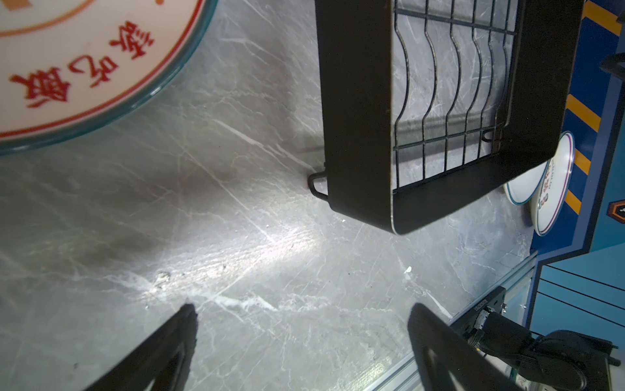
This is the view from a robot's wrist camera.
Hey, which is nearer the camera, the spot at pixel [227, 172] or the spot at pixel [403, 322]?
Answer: the spot at pixel [227, 172]
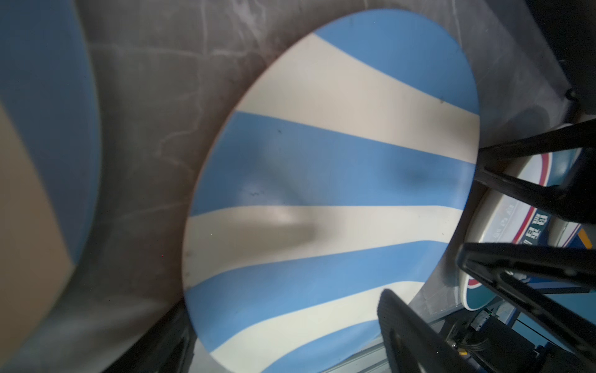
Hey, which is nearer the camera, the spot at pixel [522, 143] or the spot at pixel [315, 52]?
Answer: the spot at pixel [315, 52]
